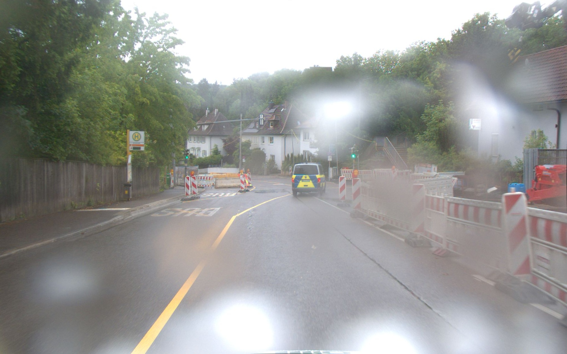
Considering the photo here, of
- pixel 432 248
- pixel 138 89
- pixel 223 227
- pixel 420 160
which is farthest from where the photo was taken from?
pixel 420 160

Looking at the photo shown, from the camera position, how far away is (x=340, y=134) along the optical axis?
5399 cm

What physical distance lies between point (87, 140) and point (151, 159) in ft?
41.0

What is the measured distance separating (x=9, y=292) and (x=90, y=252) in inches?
118

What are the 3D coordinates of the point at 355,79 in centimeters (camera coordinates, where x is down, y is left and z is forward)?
(-1076, -803, 5691)

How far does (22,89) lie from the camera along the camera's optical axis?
1141 cm

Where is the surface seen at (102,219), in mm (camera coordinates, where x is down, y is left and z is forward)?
(1344, 5717, 14649)

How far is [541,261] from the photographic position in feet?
20.2

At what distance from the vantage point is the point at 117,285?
6517 mm

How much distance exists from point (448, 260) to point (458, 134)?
2465 centimetres

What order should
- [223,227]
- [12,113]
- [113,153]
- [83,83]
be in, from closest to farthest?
[12,113] < [223,227] < [83,83] < [113,153]

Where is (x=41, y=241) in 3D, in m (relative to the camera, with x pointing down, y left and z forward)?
(1.38, 5.31, 10.26)

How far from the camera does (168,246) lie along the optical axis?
1002 centimetres

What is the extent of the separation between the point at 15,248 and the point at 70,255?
4.01 ft

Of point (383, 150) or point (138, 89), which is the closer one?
point (138, 89)

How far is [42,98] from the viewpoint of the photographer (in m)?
12.6

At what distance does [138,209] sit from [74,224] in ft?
13.9

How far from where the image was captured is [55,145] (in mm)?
14889

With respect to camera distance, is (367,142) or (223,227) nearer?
(223,227)

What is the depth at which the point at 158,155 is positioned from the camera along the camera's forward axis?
29.2m

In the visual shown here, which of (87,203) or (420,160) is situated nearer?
(87,203)

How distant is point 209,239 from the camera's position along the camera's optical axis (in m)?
11.3

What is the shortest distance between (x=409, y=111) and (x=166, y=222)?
39.2 meters
